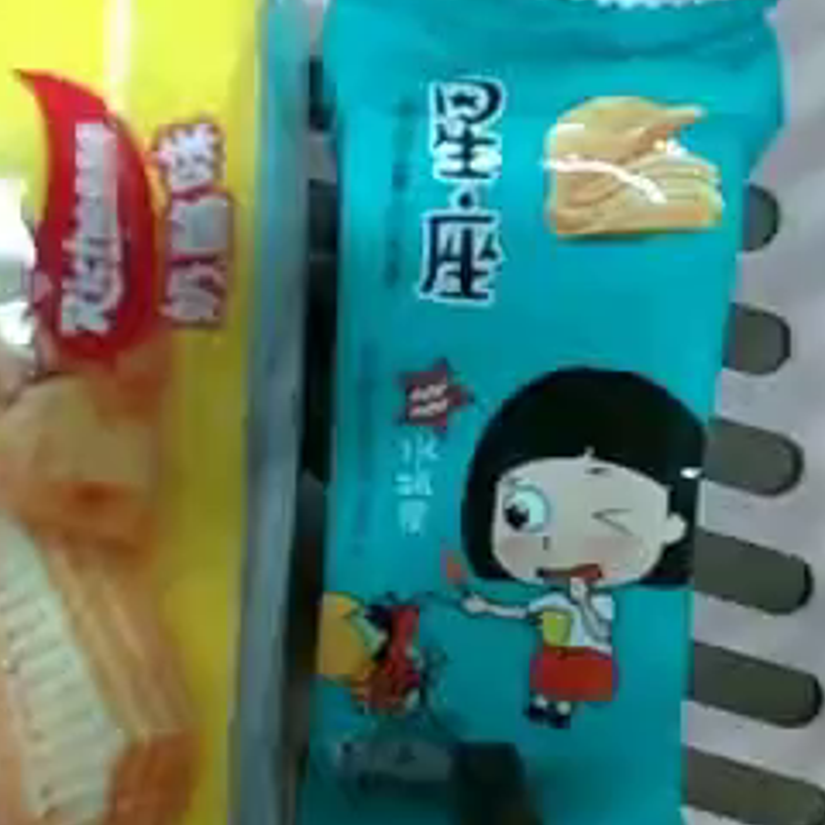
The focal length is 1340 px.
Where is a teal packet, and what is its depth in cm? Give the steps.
Pixel: (544, 152)
Endpoints: (336, 436), (704, 448)
Span in the image = √((704 - 336)² + (448 - 436)²) = 368 px
Physical span ≈ 4.4 cm
Distance from the camera = focal length × physical span / span in the image = 1340 × 4.4 / 368 = 16.0 cm
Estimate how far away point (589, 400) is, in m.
0.159
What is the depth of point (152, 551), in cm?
10.3
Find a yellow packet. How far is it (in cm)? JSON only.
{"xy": [80, 22], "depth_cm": 9.7}
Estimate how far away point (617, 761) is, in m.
0.165
